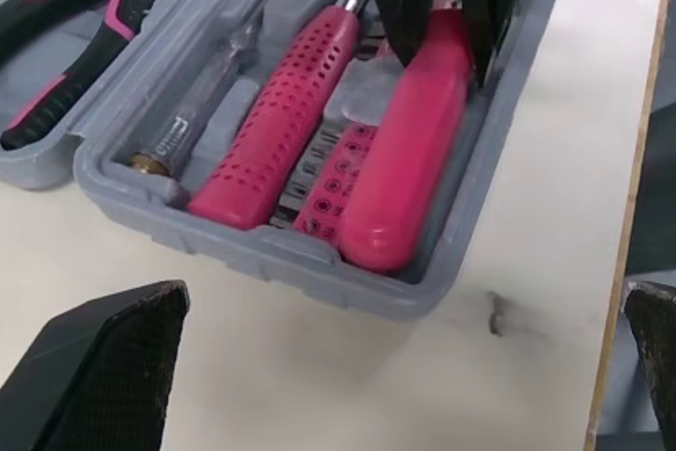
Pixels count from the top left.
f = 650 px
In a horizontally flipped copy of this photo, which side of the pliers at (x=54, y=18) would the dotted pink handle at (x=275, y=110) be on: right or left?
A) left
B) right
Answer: A) left
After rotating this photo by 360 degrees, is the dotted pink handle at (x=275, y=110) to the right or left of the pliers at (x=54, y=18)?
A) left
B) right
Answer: B) right
